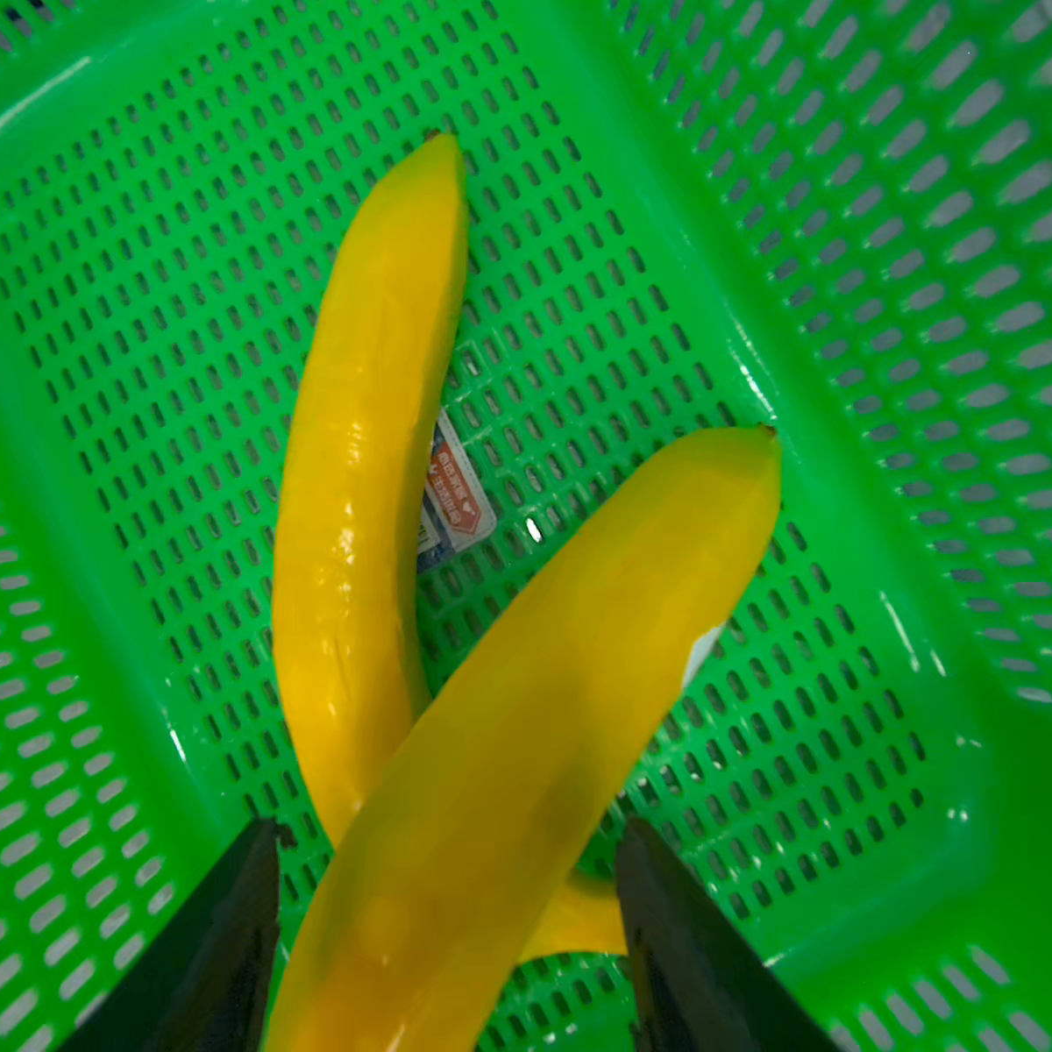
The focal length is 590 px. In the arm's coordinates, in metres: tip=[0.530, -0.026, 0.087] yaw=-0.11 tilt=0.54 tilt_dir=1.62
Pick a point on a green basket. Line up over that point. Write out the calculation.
Green basket: at (936, 231)
Where the gripper would land: (455, 833)
Offset right in the picture ≈ 0.089 m
Offset up in the picture ≈ 0.101 m
Picture right, in the arm's axes = (cos(yaw), sin(yaw)) = (cos(-0.11), sin(-0.11)) = (0.994, -0.110)
Picture up, in the arm's axes = (-sin(yaw), cos(yaw)) = (0.110, 0.994)
Move = offset right · picture right + offset up · picture up = 0.089 · (0.994, -0.110) + 0.101 · (0.110, 0.994) = (0.100, 0.091) m
Goal = tip + move = (0.530, -0.026) + (0.100, 0.091) = (0.630, 0.065) m
Length of the move = √(0.100² + 0.091²) = 0.135 m
Lined up before the move (within 0.02 m)? 0.135 ≥ 0.02, so no
